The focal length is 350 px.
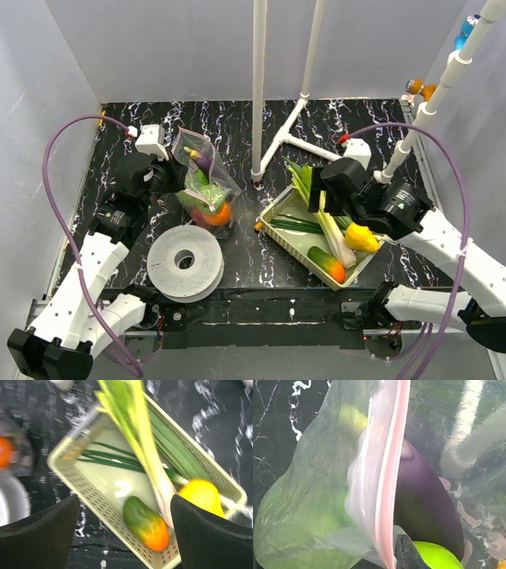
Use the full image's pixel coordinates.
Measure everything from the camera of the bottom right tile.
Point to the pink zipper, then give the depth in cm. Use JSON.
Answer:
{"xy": [387, 423], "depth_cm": 10.3}

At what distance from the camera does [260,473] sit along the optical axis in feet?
1.299

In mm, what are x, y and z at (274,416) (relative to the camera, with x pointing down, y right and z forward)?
(-68, -123, 426)

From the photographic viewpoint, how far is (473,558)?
21.8 cm

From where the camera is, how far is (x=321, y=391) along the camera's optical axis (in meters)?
0.454

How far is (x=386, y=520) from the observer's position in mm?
100

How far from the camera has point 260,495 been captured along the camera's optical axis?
0.387 m

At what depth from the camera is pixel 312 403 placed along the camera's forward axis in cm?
44.5

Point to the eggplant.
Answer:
(423, 500)

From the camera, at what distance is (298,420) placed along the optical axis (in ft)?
1.415

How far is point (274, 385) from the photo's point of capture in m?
0.441

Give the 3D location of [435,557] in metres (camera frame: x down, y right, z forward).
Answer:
(0.051, 0.034, 0.210)

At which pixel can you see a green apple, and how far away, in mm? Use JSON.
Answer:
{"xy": [440, 561], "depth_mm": 210}
